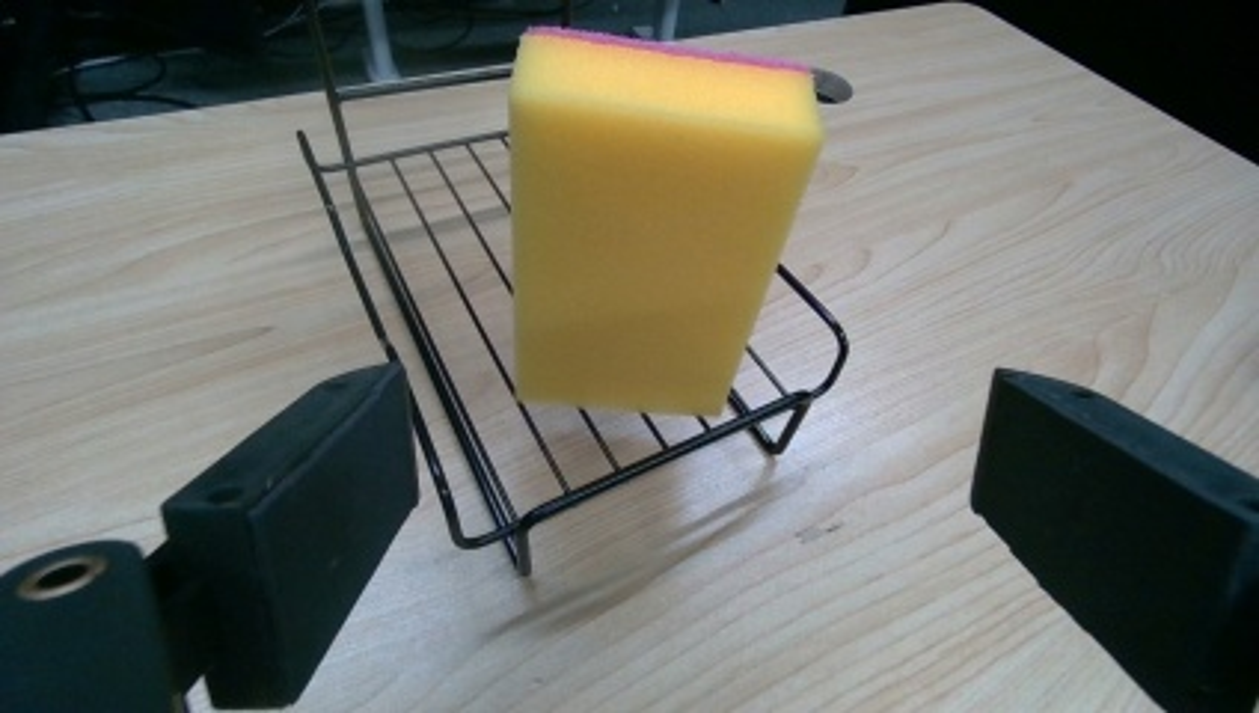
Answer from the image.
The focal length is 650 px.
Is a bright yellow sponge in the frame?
yes
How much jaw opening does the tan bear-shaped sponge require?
The camera can't see the tan bear-shaped sponge from here.
